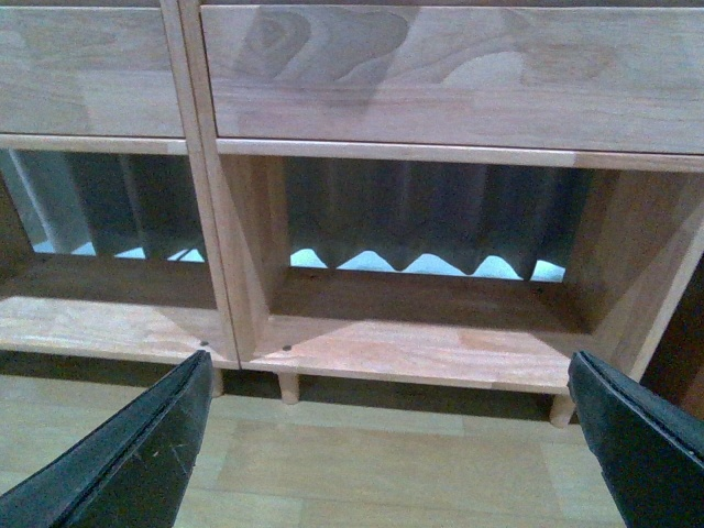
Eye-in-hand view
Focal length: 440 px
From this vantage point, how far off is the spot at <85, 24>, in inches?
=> 17.4
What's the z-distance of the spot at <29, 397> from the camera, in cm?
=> 81.4
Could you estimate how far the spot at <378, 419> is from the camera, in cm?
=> 76.2
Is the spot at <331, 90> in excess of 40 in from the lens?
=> no
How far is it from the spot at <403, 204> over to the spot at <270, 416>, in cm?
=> 45.9
